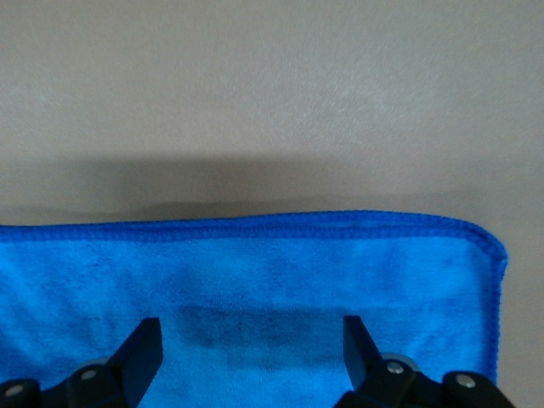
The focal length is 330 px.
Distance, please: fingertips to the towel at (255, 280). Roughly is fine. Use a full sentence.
The towel at (255, 280) is located 29 millimeters from the end effector's fingertips.
